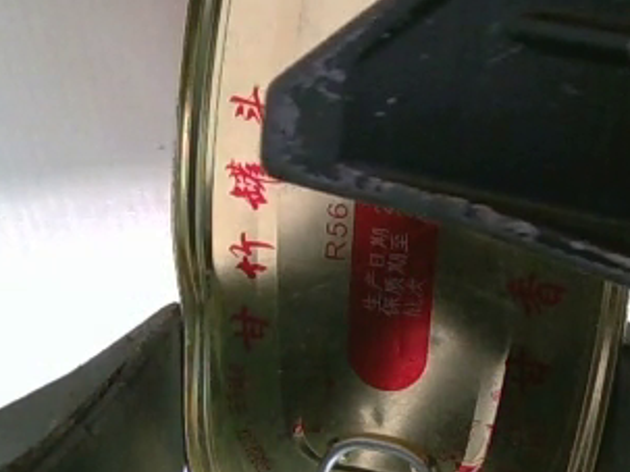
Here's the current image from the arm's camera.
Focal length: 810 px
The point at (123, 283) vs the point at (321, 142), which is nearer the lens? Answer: point at (321, 142)
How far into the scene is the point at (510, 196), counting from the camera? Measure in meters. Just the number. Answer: 0.088
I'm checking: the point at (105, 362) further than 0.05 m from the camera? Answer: yes
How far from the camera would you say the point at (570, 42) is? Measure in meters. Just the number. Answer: 0.081
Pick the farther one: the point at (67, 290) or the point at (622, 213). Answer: point at (67, 290)
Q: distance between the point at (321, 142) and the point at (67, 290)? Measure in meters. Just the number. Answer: 0.131
